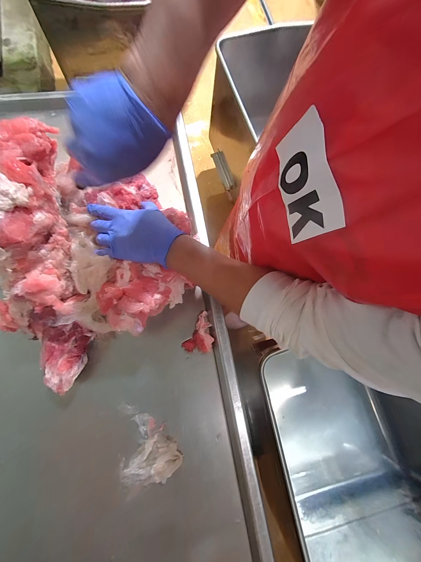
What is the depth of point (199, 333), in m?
0.501
